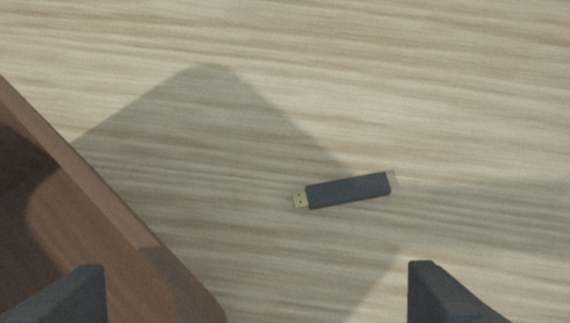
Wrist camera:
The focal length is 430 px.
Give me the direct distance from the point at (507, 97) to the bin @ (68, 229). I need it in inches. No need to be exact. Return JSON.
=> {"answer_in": 9}
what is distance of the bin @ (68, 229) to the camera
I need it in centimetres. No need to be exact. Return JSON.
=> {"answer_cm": 20}
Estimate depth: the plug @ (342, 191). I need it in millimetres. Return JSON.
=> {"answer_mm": 206}
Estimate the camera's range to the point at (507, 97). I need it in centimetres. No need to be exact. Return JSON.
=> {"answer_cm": 24}
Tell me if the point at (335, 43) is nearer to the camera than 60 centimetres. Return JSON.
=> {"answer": true}
